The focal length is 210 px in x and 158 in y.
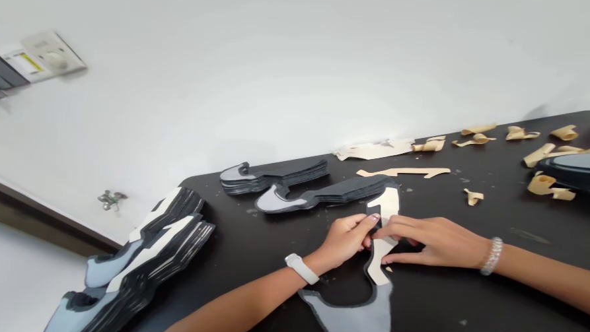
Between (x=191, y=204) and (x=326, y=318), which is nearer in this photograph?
(x=326, y=318)

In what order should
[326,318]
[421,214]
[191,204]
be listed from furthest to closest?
[191,204], [421,214], [326,318]

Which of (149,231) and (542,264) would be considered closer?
(542,264)

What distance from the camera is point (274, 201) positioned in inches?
17.82

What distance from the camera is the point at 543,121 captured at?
0.631m

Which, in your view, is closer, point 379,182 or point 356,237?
point 356,237

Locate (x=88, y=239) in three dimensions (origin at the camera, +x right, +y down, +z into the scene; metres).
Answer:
(-0.962, 0.453, 0.898)

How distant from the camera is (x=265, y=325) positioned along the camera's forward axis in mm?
236

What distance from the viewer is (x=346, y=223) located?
31.0 centimetres

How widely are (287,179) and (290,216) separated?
0.496 ft

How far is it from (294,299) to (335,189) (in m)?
0.277

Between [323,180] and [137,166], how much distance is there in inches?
29.92

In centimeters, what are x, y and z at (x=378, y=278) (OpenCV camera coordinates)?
(11.2, 19.9, 25.7)

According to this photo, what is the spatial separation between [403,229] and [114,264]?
1.590ft

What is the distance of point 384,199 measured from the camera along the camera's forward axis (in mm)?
338

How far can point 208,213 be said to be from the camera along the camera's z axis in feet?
1.747

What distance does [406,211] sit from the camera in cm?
38.5

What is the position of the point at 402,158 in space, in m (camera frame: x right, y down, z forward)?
(0.285, -0.022, 0.578)

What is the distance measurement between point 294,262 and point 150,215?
1.161ft

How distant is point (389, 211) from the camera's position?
32.9 cm

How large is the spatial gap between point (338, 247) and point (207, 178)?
2.043 feet

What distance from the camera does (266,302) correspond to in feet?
0.751

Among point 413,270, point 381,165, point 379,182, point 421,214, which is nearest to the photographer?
point 413,270
